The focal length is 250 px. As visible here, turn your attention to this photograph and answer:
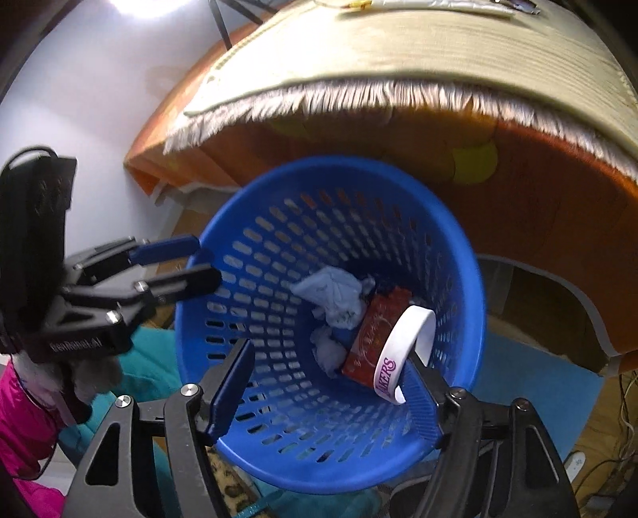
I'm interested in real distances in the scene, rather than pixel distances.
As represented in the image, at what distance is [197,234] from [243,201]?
0.59 m

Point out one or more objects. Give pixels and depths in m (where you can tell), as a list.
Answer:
- orange-clothed table (550, 199)
- blue perforated basket (458, 247): 0.114 m
- red packet (368, 342): 0.353 m

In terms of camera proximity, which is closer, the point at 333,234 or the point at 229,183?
the point at 333,234

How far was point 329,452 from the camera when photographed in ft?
0.53

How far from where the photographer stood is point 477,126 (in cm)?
8.4

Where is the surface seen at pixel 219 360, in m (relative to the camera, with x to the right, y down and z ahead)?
(-0.106, 0.087, 0.232)

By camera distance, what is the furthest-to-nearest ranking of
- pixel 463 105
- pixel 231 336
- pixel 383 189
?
pixel 231 336 → pixel 383 189 → pixel 463 105

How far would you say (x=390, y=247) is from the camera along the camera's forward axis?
0.27 m

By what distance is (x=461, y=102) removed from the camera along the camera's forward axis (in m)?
0.08

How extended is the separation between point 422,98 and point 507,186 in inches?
2.77

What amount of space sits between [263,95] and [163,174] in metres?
0.51

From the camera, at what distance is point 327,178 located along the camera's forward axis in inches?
7.29

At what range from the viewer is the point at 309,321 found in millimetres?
391

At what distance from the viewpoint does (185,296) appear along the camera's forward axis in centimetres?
12.5

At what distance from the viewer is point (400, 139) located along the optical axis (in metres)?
0.12

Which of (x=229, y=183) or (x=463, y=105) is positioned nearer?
(x=463, y=105)

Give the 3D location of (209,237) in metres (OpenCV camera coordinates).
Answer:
(-0.107, -0.039, 0.218)

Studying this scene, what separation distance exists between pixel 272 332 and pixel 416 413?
26.1 centimetres
